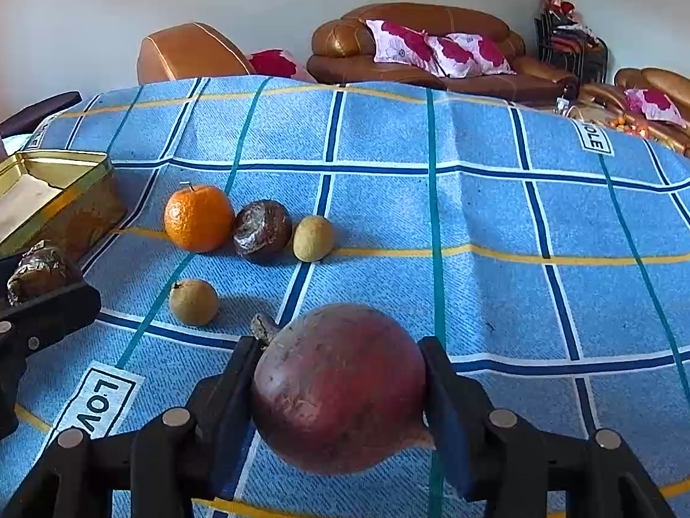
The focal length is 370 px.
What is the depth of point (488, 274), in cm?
20.3
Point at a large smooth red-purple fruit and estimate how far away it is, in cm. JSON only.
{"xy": [340, 382], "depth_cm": 8.5}
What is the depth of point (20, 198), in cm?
29.2
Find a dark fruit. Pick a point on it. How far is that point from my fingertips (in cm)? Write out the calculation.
Where the fingertips would meet: at (339, 351), depth: about 12.9 cm
Dark fruit: at (263, 226), depth: about 21.4 cm
Forward = object depth - fingertip depth = 21.4 - 12.9 = 8.5 cm
Right of the fingertips: about -4.4 cm
Down from the fingertips: about -4.9 cm
Straight-line distance = sqrt(forward^2 + right^2 + down^2) = sqrt(8.5^2 + (-4.4)^2 + (-4.9)^2) = 10.8 cm
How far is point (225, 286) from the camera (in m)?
0.210
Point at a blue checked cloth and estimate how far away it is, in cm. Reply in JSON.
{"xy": [613, 289], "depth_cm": 18.9}
